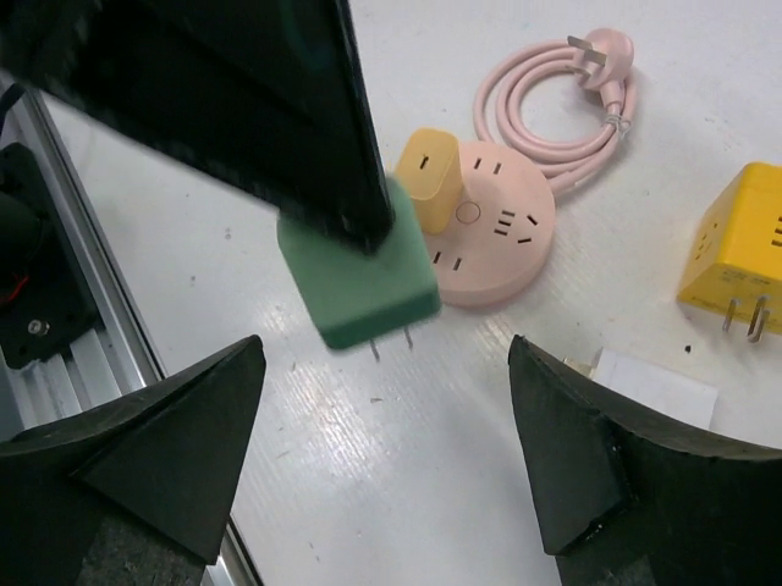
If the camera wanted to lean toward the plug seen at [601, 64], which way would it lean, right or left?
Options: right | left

right

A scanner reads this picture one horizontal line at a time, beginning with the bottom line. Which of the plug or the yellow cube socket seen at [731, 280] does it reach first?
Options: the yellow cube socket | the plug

the yellow cube socket

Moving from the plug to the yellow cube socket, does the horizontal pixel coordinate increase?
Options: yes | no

yes

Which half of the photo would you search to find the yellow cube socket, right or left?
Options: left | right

right

